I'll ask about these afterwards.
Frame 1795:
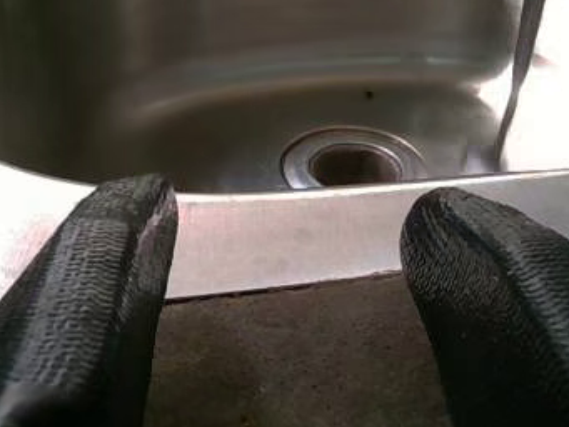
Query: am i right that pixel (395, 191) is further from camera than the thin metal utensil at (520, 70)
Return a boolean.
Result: false
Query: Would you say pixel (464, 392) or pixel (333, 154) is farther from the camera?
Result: pixel (333, 154)
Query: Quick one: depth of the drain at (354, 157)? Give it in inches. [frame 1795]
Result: about 20.5 in
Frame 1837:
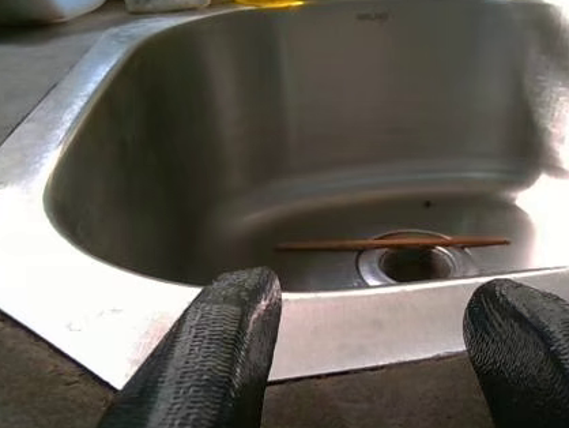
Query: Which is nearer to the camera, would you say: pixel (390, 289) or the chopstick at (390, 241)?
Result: pixel (390, 289)
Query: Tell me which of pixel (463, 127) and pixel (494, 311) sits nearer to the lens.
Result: pixel (494, 311)
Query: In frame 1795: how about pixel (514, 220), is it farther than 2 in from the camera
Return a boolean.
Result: true
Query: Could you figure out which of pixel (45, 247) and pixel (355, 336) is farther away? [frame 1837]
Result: pixel (45, 247)
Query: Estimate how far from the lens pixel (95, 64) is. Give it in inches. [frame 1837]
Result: about 13.8 in
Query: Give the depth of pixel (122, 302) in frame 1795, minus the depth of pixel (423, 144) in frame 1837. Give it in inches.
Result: -19.9 in
